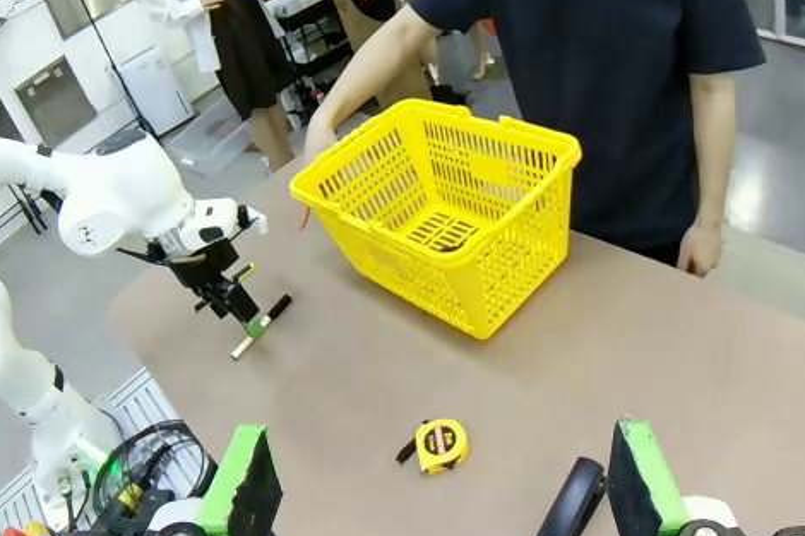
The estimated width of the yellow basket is 37.2 cm.
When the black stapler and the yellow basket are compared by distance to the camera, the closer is the black stapler.
